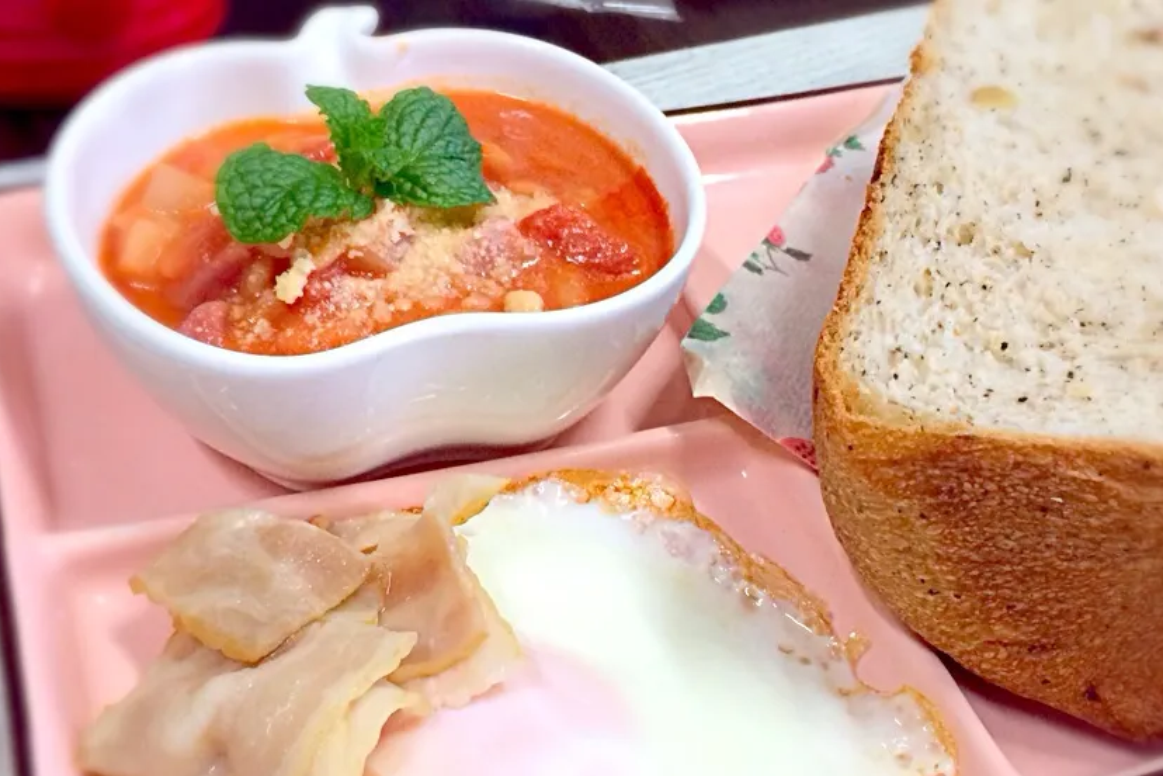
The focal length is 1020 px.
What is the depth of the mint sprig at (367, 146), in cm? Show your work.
Edge pixels: (214, 193), (480, 144)
True size ≈ 4.6 cm
Apparent size = √((480 − 214)² + (193 − 144)²) = 270 px
Distance = focal length × true size / apparent size = 1020 × 4.6 / 270 = 17.4 cm
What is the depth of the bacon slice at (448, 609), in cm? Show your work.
Edge pixels: (382, 543), (472, 699)
True size ≈ 2.8 cm
Apparent size = √((472 − 382)² + (699 − 543)²) = 180 px
Distance = focal length × true size / apparent size = 1020 × 2.8 / 180 = 15.9 cm
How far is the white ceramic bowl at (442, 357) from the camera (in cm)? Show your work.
Edge pixels: (48, 229), (704, 229)
True size ≈ 11.5 cm
Apparent size = 704 − 48 = 656 px
Distance = focal length × true size / apparent size = 1020 × 11.5 / 656 = 17.9 cm
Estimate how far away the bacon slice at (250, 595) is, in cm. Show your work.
Edge pixels: (188, 635), (310, 523)
True size ≈ 2.6 cm
Apparent size = √((310 − 188)² + (635 − 523)²) = 166 px
Distance = focal length × true size / apparent size = 1020 × 2.6 / 166 = 16.0 cm
